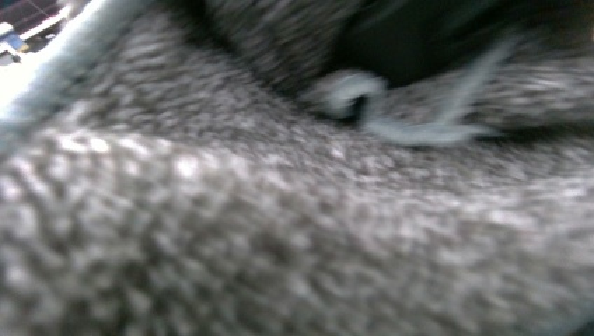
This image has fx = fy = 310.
**Question:** distance from camera to the surface at <55, 18>? Use feet. Tell me briefly.
**Answer:** The camera depth at the surface at <55, 18> is 4.5 feet.

